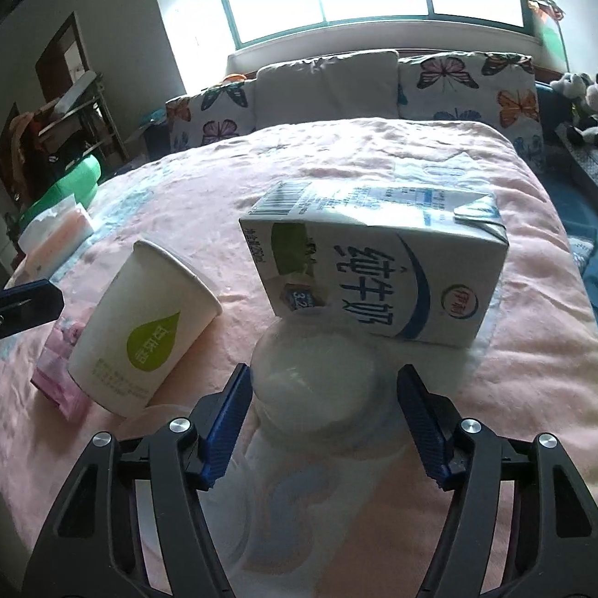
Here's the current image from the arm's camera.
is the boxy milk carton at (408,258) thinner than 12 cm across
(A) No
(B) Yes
(B) Yes
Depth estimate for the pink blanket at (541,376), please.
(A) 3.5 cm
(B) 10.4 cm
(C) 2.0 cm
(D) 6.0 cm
(B) 10.4 cm
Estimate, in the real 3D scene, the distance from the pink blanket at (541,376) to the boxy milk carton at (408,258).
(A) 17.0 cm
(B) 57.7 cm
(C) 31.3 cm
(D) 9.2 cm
(D) 9.2 cm
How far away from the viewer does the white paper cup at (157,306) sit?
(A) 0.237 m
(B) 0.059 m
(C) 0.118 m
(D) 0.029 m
(C) 0.118 m
